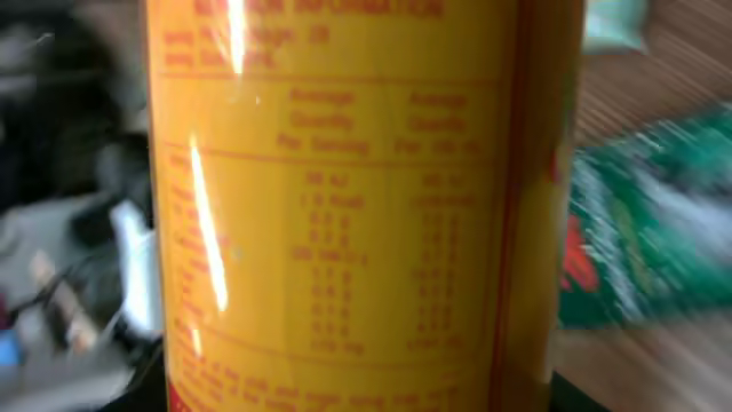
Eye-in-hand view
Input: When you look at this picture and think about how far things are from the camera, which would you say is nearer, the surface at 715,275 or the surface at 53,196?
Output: That's the surface at 715,275.
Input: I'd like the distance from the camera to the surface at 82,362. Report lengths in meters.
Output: It's about 0.433 metres away.
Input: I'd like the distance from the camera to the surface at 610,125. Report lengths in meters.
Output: 0.244 metres or so.
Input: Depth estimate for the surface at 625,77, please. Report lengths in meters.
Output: Depth: 0.232 metres.
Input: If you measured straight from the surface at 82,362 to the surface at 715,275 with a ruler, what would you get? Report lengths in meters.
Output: Looks like 0.601 metres.
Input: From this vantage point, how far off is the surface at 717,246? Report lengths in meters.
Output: About 0.220 metres.
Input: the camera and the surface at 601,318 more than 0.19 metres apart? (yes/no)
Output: yes
